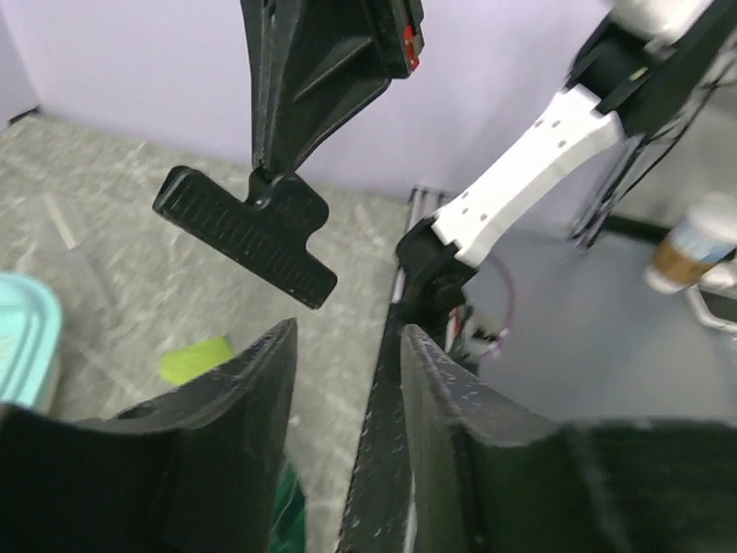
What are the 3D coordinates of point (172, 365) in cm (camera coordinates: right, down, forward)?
(-14.2, 6.3, 32.6)

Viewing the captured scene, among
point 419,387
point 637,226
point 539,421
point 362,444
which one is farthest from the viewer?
point 637,226

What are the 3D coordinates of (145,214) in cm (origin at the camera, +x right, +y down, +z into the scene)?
(-33.1, -9.6, 67.0)

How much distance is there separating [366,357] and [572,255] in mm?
414

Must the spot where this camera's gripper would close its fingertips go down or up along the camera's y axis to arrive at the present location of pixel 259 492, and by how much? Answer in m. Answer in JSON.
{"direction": "down", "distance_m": 0.035}

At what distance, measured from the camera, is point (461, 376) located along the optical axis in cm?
10.0

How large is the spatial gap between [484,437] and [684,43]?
44.4 cm

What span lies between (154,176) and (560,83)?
25.16 inches

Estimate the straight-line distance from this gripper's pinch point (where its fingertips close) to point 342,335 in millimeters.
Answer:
428

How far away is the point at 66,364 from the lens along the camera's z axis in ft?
1.622

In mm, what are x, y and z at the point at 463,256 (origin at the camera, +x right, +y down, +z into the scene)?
(101, -24, 472)

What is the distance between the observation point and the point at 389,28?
0.652 feet

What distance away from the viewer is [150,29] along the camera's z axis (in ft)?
2.257

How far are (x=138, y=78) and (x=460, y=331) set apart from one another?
668 mm

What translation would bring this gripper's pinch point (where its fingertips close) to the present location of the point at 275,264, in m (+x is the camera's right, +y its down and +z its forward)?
(-0.033, -0.024, 0.043)

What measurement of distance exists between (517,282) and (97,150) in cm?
72.6

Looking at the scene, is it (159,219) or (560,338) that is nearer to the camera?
(560,338)

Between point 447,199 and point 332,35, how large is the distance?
626 millimetres

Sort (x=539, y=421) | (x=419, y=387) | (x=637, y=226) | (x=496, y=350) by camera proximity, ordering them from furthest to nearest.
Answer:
(x=637, y=226) → (x=496, y=350) → (x=419, y=387) → (x=539, y=421)

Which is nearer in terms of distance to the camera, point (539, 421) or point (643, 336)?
point (539, 421)

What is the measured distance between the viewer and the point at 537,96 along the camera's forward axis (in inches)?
25.71

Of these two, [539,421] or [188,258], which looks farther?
[188,258]

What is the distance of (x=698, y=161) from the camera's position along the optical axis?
0.709m

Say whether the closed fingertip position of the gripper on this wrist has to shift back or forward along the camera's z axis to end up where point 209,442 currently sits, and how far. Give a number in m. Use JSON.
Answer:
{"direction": "back", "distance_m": 0.075}

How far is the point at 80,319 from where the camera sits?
1.755ft

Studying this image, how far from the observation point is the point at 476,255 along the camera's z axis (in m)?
0.478

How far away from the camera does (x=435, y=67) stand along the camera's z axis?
651 millimetres
